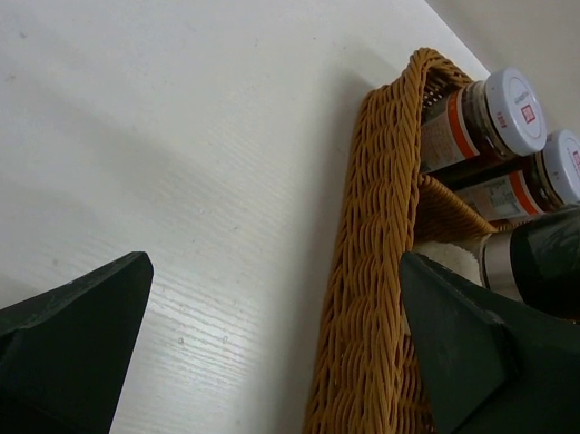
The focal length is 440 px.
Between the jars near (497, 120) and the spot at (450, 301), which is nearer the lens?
The spot at (450, 301) sits closer.
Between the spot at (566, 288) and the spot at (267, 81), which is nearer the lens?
The spot at (566, 288) sits closer.
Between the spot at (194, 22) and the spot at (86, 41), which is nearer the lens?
The spot at (86, 41) sits closer.
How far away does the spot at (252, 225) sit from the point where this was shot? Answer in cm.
It's 25.5 cm away.
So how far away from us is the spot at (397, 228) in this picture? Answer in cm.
Depth: 24.0 cm.
